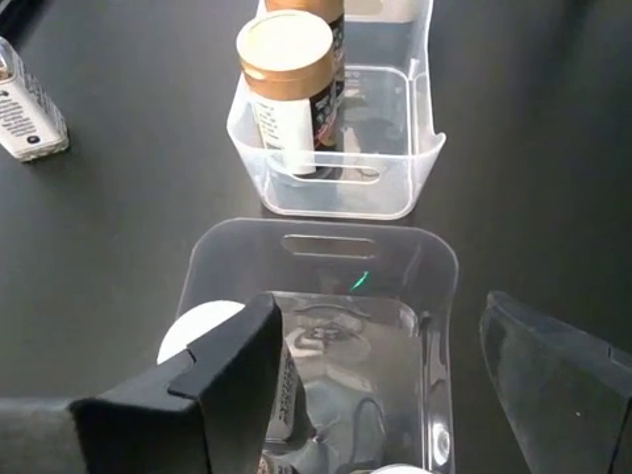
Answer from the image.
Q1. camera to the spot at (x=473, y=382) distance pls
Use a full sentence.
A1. Along the camera's viewing axis, the spot at (x=473, y=382) is 264 millimetres out.

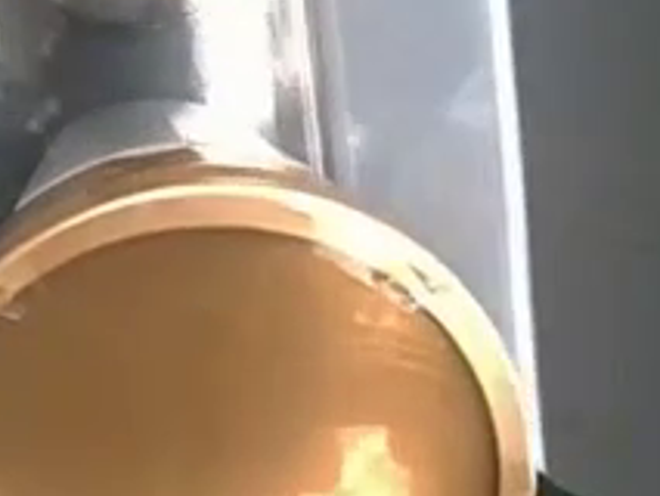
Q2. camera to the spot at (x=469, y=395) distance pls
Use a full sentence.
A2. Along the camera's viewing axis, the spot at (x=469, y=395) is 90 millimetres out.

